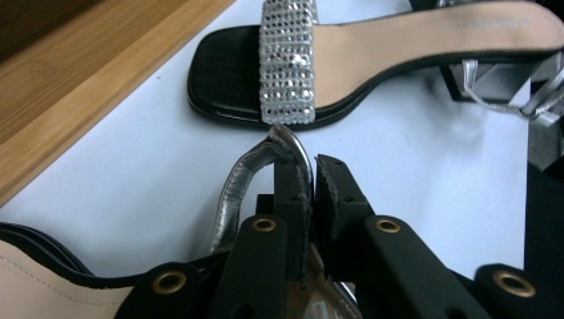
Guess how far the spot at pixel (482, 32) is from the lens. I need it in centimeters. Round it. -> 18 cm.
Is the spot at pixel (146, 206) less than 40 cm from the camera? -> Yes.
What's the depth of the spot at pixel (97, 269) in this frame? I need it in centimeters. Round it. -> 13 cm.
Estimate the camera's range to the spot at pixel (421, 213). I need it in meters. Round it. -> 0.17 m.
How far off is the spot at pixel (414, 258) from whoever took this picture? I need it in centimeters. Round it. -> 6 cm.
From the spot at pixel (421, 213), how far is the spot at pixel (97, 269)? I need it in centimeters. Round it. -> 17 cm.
